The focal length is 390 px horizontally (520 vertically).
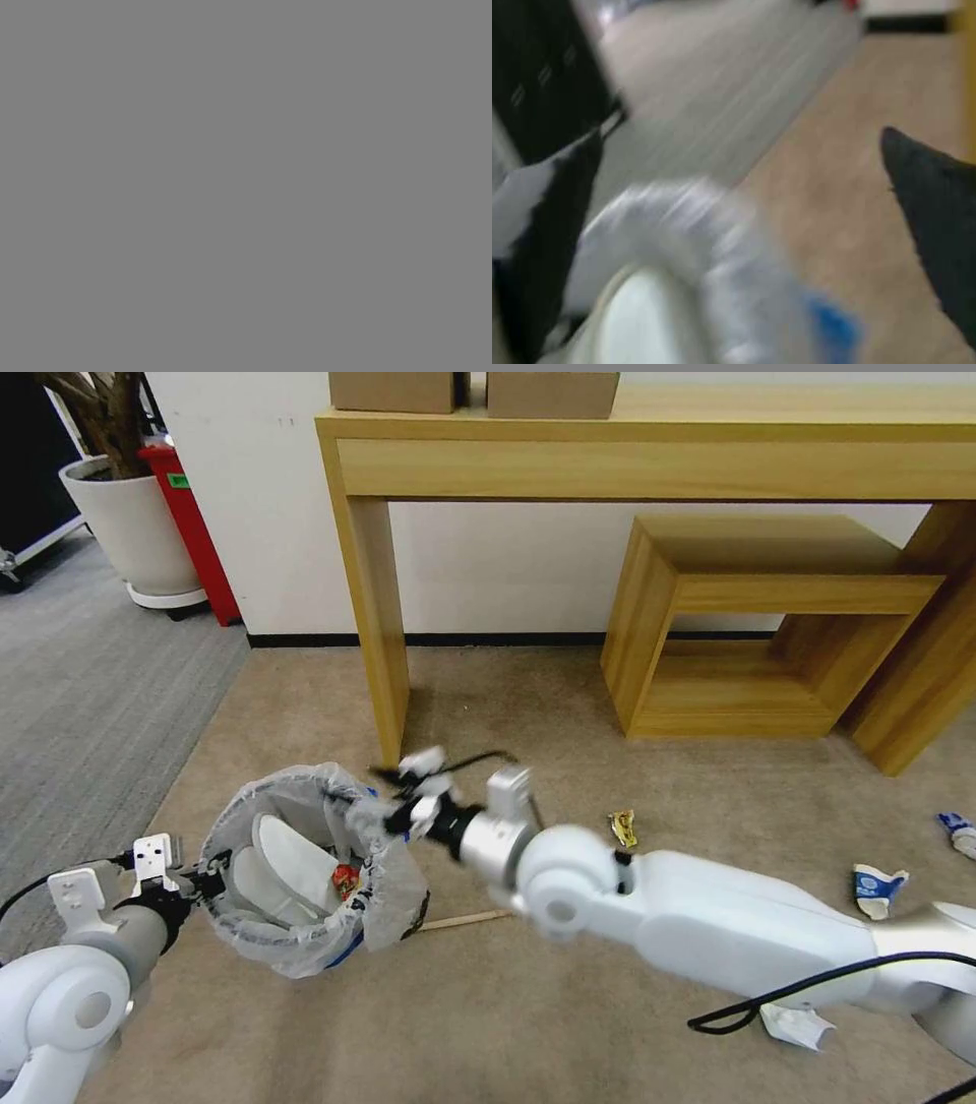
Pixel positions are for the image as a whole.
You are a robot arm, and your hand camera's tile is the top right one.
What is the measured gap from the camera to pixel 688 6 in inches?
94.10

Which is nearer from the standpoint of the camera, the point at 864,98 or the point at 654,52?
the point at 864,98

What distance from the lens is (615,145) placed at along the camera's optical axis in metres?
1.455

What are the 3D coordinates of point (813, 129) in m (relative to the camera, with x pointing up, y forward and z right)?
(0.105, 1.030, 0.210)

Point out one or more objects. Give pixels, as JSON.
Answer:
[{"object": "slipper", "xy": [649, 335]}]

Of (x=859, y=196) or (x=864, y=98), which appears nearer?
(x=859, y=196)

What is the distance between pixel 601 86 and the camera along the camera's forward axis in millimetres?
1452

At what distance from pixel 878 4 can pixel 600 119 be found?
41.01 inches

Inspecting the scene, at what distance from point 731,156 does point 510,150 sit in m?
0.765

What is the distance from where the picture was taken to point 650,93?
1652 mm

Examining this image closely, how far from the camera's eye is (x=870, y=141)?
0.914 meters

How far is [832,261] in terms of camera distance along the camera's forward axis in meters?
0.743

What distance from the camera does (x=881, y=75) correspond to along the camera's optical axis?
1067 millimetres

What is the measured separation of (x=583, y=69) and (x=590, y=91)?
0.066 metres

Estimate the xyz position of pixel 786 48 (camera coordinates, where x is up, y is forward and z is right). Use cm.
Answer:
(37.2, 141.9, 19.3)

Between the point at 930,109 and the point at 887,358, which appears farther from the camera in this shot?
the point at 930,109

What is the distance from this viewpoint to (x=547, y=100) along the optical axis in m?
1.316

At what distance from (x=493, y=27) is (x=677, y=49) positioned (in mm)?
895
